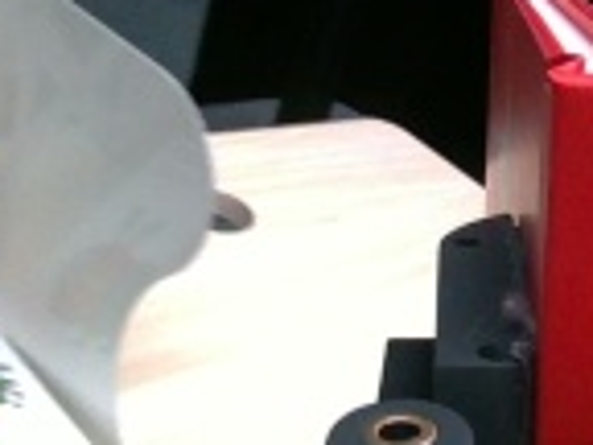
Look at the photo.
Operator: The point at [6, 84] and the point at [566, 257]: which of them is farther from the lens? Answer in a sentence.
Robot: The point at [6, 84] is further.
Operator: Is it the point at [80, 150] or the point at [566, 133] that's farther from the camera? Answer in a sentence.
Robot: The point at [80, 150] is farther.
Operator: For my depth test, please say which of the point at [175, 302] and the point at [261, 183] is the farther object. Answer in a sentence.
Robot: I think the point at [261, 183].
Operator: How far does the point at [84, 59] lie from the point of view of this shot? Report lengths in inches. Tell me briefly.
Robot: Depth: 13.8 in.
